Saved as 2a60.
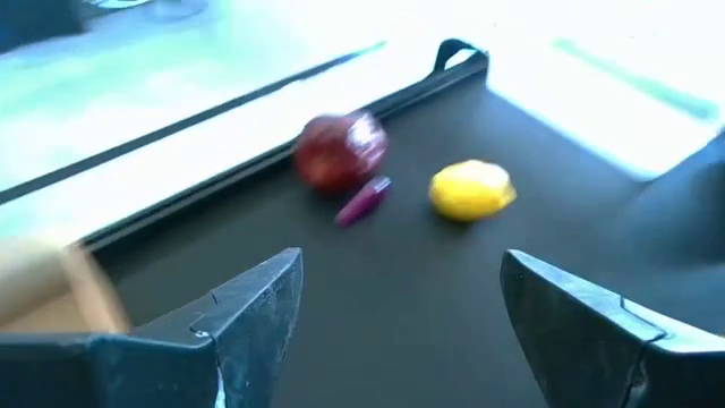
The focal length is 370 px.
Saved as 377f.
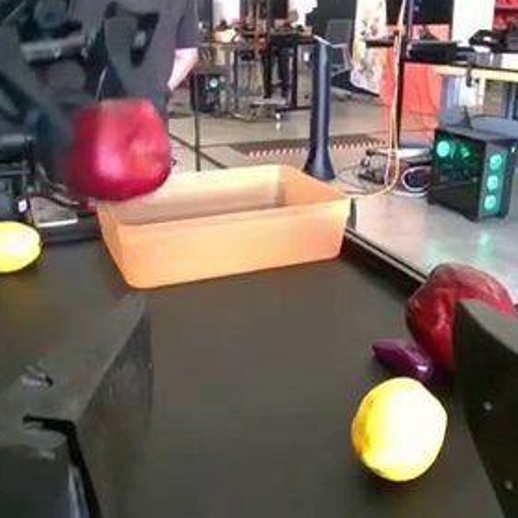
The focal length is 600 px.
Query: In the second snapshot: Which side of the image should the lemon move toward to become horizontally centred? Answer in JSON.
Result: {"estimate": "left"}
